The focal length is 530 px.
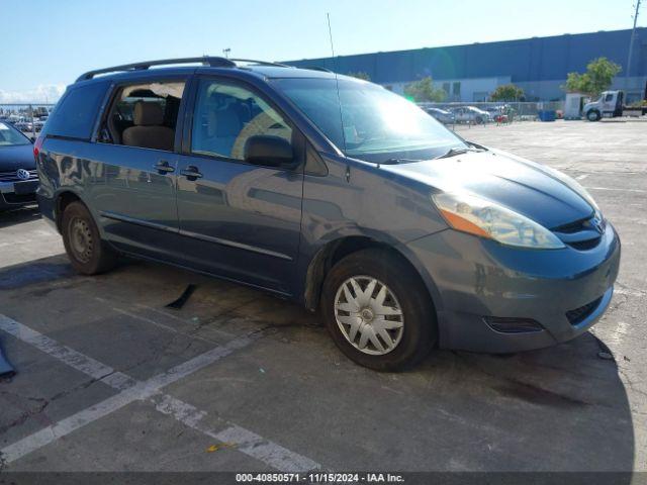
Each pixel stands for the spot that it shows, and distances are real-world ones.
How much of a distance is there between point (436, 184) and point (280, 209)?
3.34 feet

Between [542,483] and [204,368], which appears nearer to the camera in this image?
[542,483]

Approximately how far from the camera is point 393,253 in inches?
122

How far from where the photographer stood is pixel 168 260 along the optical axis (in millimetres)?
4336

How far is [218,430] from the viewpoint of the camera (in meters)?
2.70

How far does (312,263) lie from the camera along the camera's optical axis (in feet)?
11.0

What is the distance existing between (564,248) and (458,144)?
1.50m

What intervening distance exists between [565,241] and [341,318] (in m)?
1.36

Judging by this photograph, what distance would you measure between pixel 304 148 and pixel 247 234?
740 mm

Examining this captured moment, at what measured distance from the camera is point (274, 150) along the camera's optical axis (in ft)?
10.8

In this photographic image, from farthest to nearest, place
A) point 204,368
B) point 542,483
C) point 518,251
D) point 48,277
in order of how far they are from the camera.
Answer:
point 48,277 > point 204,368 > point 518,251 > point 542,483

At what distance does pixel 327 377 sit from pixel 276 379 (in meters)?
0.30

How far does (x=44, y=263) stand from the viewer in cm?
566

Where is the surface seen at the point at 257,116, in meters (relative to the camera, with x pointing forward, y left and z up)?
(3.68, 0.46, 0.87)

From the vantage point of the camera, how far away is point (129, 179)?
4355mm

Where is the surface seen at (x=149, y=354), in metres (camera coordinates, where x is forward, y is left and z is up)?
(3.54, 1.15, -0.74)

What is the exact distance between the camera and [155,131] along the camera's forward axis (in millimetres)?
4324

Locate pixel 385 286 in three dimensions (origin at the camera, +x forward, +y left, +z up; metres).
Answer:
(3.07, -0.36, -0.25)

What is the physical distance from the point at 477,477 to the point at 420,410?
0.55 meters

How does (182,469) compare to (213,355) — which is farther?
(213,355)

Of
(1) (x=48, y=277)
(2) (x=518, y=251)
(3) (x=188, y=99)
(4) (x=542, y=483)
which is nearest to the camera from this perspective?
(4) (x=542, y=483)

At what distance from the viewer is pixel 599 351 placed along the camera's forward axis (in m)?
3.48

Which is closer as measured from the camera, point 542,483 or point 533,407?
point 542,483
